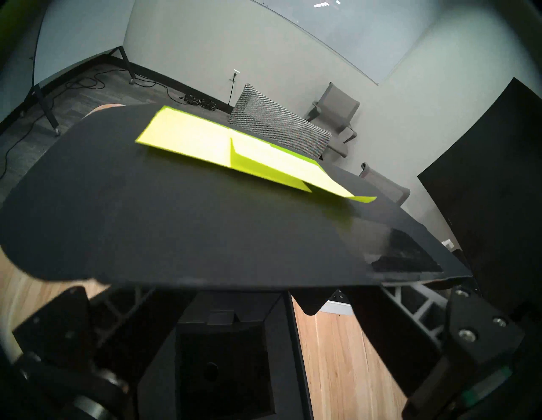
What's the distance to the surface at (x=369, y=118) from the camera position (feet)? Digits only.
7.0
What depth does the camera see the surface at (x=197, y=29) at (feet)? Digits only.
5.8
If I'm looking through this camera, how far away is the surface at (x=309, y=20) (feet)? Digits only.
5.6
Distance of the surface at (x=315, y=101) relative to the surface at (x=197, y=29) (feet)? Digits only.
4.9
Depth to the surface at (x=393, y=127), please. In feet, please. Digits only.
5.8
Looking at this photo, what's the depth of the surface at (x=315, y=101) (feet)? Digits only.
7.6
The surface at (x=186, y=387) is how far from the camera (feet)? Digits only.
0.8
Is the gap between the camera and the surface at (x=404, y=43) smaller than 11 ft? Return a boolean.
true
